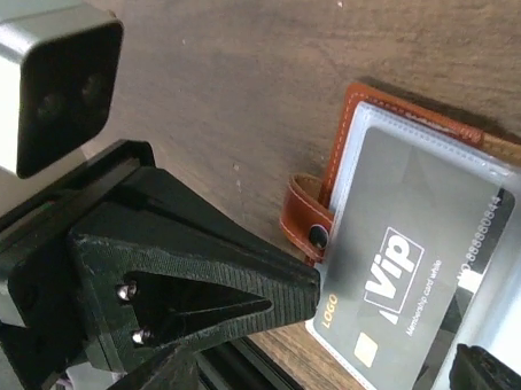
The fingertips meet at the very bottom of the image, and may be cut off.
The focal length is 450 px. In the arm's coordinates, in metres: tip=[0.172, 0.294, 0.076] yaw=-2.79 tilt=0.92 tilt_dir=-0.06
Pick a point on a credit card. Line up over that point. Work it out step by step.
Credit card: pixel (420, 225)
Going straight down, the gripper lands at: (465, 317)
Gap right in the image: about -0.015 m
Gap up in the image: about 0.025 m
Image right, in the arm's axes = (cos(yaw), sin(yaw)) = (cos(-2.79), sin(-2.79)) = (-0.939, -0.344)
Image up, in the arm's axes = (-sin(yaw), cos(yaw)) = (0.344, -0.939)
Move = gap right * image right + gap up * image up = -0.015 * (-0.939, -0.344) + 0.025 * (0.344, -0.939) = (0.023, -0.018) m
Target = tip + move = (0.172, 0.294) + (0.023, -0.018) = (0.195, 0.276) m
Length of the move = sqrt(0.023^2 + (-0.018)^2) = 0.029 m
Lined up before the move (within 0.02 m)? 0.029 >= 0.02, so no
